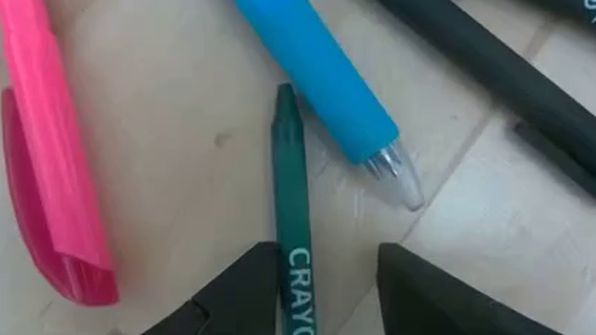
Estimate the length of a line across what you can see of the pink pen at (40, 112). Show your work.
Real size ≈ 1.5 cm
Edge pixels: (3, 122), (74, 104)
Size in pixels = √((74 − 3)² + (122 − 104)²) = 73 px
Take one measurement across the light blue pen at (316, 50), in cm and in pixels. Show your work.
Real size ≈ 1.2 cm
Edge pixels: (286, 72), (334, 39)
Size in pixels = √((334 − 286)² + (72 − 39)²) = 58 px
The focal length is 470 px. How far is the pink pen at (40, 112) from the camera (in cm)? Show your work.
Depth = focal length × real size ÷ size in pixels = 470 × 1.5 ÷ 73 = 9.7 cm
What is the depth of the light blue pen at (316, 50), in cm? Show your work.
Depth = focal length × real size ÷ size in pixels = 470 × 1.2 ÷ 58 = 9.7 cm
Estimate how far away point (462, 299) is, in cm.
7.6
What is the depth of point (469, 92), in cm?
10.5
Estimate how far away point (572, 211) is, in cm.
10.5
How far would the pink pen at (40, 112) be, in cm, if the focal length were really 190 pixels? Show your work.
Depth = focal length × real size ÷ size in pixels = 190 × 1.5 ÷ 73 = 3.9 cm
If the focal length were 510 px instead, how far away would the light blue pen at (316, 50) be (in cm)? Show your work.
Depth = focal length × real size ÷ size in pixels = 510 × 1.2 ÷ 58 = 10.6 cm
